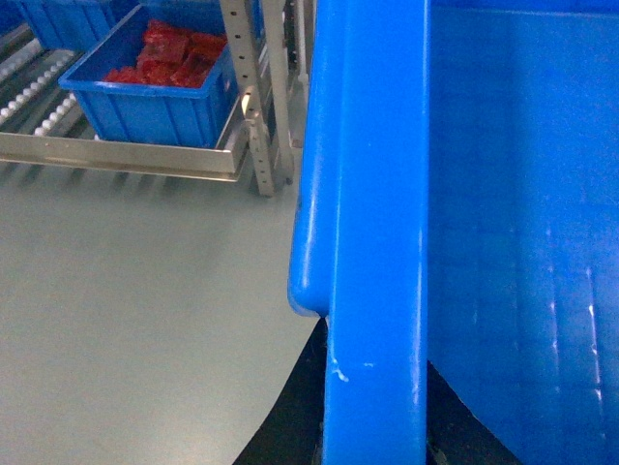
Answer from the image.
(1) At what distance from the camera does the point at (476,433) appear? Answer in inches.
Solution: 2.6 inches
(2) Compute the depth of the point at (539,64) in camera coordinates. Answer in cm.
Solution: 24.9 centimetres
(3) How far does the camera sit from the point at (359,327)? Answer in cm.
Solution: 6.3 centimetres
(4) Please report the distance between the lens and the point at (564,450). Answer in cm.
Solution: 19.8 centimetres
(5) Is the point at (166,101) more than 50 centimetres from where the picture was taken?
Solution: yes
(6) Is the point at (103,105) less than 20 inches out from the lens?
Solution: no
